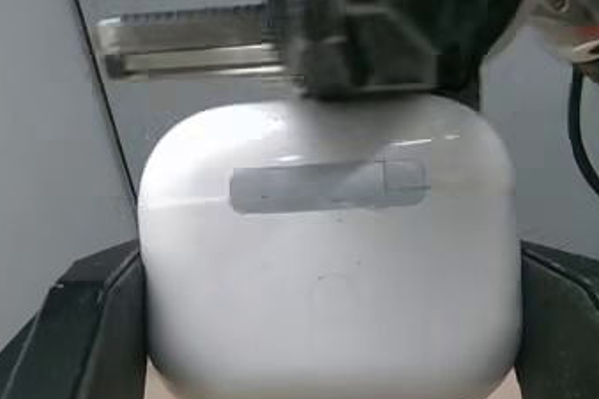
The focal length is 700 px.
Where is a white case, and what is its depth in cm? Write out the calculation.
Position in the image: (329, 246)
Opposite edges: (146, 267), (518, 253)
Apparent size = sqrt((518 - 146)^2 + (267 - 253)^2) = 372 px
Actual size: about 4.8 cm
Distance = focal length * actual size / apparent size = 700 * 4.8 / 372 = 9.0 cm
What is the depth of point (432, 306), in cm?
8.9
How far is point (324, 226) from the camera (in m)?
0.089
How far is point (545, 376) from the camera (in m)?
0.085
